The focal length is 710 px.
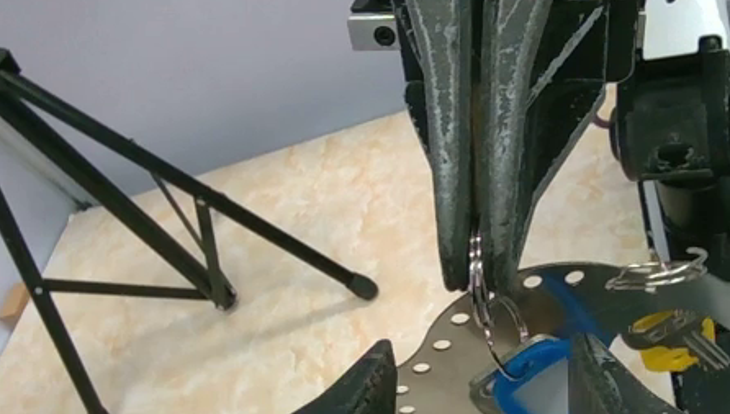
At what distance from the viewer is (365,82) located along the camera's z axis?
0.820m

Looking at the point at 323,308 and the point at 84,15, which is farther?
the point at 84,15

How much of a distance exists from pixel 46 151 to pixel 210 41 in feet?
0.953

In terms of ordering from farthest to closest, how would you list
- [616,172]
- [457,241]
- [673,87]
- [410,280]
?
[410,280]
[616,172]
[673,87]
[457,241]

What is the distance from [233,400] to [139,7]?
425 millimetres

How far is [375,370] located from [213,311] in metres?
0.606

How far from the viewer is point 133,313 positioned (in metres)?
0.770

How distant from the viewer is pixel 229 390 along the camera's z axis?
0.623 metres

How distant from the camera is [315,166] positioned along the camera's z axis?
78.7cm

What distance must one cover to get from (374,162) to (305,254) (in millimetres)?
185

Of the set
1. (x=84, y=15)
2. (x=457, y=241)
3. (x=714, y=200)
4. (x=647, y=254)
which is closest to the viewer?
(x=457, y=241)

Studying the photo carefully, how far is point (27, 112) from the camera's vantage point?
1.773ft

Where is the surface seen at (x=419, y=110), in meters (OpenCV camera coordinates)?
(0.014, -0.024, 0.181)

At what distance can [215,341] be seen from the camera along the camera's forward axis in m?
0.677

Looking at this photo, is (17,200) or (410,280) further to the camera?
(17,200)

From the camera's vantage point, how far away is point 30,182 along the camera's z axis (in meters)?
0.977

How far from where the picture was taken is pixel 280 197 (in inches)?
30.58

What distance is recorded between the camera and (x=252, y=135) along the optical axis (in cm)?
90.1

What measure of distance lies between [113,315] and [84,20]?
0.311 m

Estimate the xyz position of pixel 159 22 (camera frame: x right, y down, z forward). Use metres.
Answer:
(-0.209, -0.191, 0.801)

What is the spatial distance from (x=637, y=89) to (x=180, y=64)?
56.7 centimetres

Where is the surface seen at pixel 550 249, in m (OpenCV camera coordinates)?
(0.149, 0.034, 0.551)

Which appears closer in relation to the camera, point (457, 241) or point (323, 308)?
point (457, 241)
